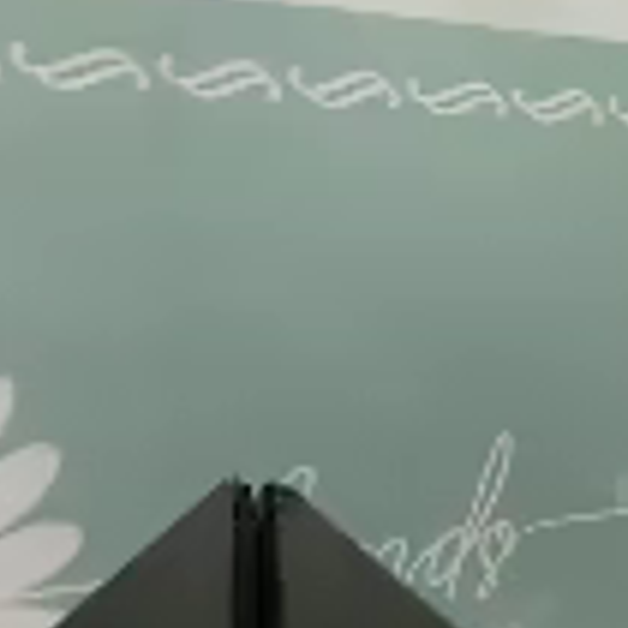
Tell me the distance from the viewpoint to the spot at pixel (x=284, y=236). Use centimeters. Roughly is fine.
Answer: The spot at pixel (x=284, y=236) sits about 34 cm away.
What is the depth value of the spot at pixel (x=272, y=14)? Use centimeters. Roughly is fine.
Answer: Maybe 33 cm.
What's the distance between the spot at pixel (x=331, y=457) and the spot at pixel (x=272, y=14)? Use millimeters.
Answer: It comes to 108 mm.
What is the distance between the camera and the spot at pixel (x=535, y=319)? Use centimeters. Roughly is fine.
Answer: Approximately 39 cm.
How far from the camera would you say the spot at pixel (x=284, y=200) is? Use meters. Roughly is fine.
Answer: Depth: 0.34 m.
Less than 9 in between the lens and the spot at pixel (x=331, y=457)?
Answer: No.
